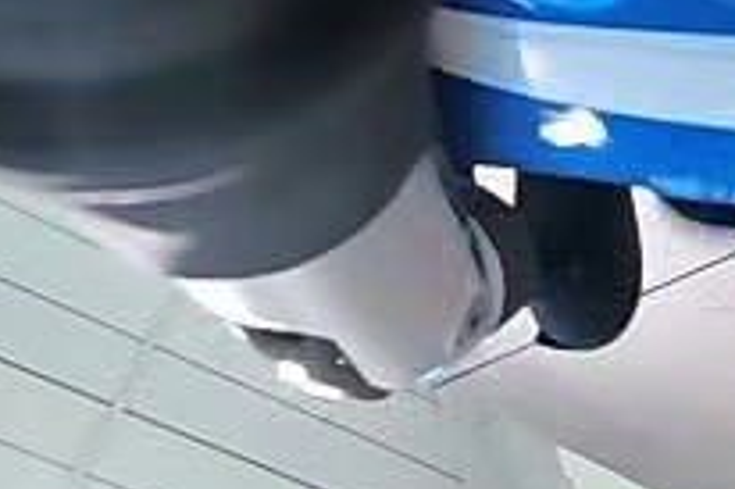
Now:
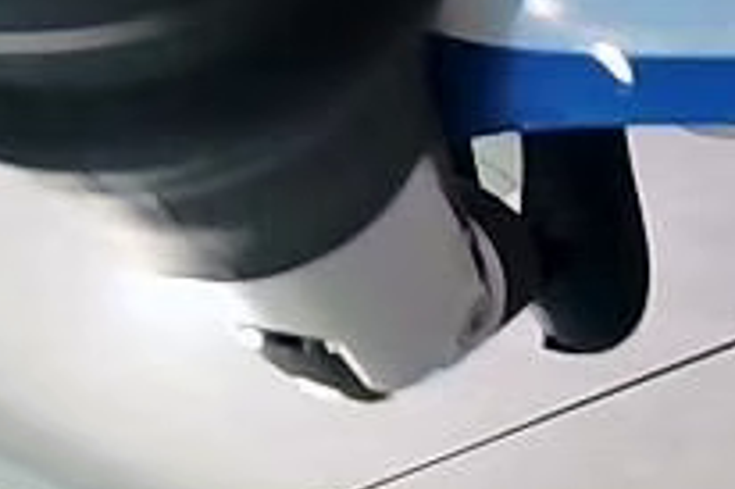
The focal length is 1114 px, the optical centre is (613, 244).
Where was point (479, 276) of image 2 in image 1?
on the gripper
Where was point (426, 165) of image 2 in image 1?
on the gripper
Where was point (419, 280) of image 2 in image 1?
on the gripper
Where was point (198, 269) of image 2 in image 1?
on the gripper
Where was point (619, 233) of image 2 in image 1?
on the gripper
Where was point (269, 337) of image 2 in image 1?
on the gripper
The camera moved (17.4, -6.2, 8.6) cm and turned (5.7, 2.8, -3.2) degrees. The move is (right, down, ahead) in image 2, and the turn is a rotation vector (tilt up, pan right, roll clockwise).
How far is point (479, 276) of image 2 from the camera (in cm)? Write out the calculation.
Same point in image 1: it moves with the camera, so can't triangulate
Depth by eye ≈ 10.5 cm
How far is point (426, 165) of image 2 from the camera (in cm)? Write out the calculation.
Same point in image 1: it moves with the camera, so can't triangulate
Depth by eye ≈ 9.1 cm
